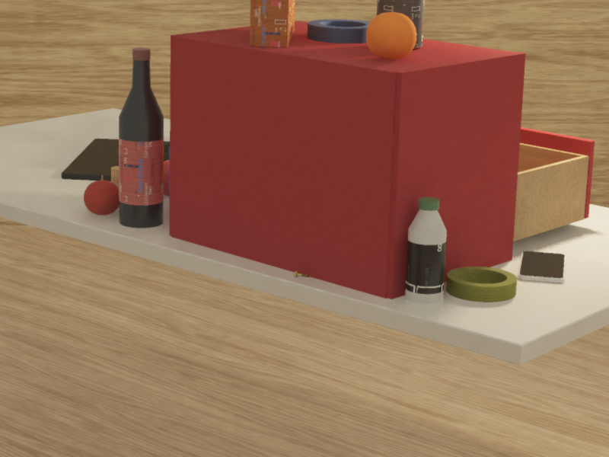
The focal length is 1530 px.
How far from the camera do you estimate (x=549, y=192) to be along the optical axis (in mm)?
2585

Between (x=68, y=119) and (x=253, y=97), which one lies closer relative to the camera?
(x=253, y=97)

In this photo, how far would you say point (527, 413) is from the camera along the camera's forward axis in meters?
3.566

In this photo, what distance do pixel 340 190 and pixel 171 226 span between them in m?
0.390

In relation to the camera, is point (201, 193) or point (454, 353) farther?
point (454, 353)

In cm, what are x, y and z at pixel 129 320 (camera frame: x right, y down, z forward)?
(-47.2, 24.8, 414.5)

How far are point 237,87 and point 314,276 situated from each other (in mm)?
319

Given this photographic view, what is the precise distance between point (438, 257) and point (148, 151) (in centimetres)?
60.2

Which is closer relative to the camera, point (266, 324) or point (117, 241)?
point (117, 241)

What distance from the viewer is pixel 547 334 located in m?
2.133

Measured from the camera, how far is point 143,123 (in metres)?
2.569

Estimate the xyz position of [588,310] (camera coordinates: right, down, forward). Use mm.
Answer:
(416, 120, 2240)

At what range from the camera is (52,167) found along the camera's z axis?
3.045 meters

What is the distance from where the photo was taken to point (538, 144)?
272.5 centimetres

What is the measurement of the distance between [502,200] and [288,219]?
1.134 ft

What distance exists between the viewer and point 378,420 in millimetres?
3499

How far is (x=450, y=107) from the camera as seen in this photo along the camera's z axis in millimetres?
2280
